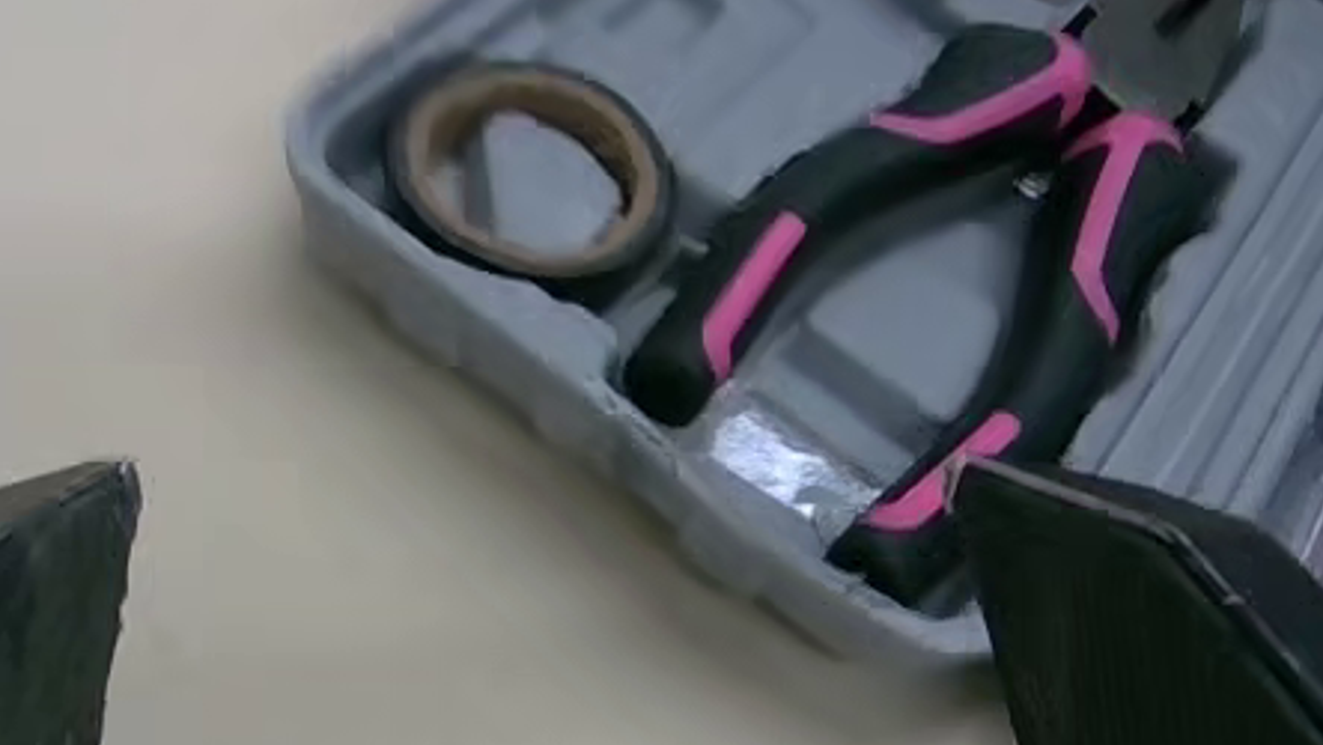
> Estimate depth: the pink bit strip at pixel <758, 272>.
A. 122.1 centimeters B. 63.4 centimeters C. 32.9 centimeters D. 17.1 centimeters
D. 17.1 centimeters
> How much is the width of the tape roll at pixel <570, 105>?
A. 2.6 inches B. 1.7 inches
B. 1.7 inches
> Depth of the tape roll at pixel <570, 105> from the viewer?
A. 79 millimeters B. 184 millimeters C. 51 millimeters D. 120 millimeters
B. 184 millimeters
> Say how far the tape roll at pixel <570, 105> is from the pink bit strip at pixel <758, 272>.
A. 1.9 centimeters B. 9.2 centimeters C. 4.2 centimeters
C. 4.2 centimeters
